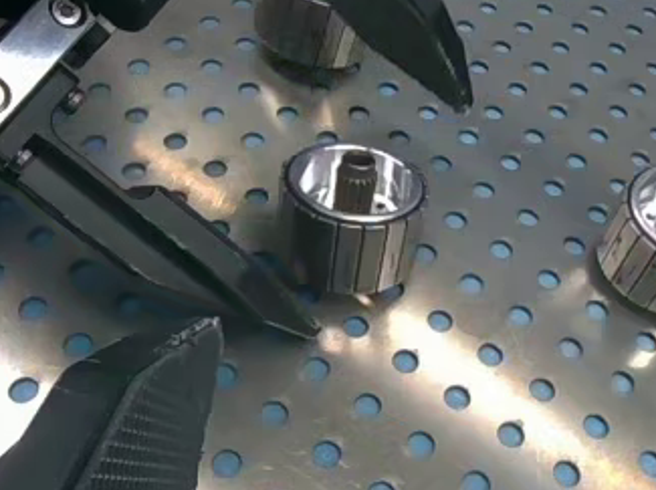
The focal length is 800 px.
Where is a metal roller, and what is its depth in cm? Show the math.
Position in the image: (352, 200)
Opposite edges: (353, 146), (353, 293)
Apparent size = 293 - 146 = 147 px
Real size ≈ 3.7 cm
Depth = focal length · real size / apparent size = 800 · 3.7 / 147 = 20.1 cm
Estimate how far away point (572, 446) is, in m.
0.194
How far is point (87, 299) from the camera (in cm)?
19.3
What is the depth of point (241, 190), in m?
0.223
